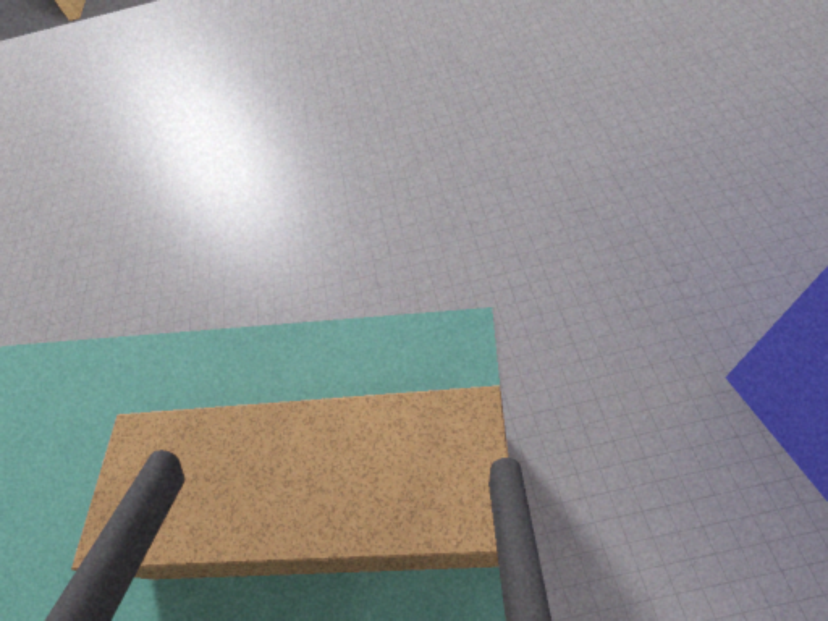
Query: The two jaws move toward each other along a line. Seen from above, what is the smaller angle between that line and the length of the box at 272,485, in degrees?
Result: 3
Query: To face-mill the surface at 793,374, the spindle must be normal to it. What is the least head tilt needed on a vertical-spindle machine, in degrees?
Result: 90
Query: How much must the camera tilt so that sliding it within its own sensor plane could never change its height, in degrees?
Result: 32
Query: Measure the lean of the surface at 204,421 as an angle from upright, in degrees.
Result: 90
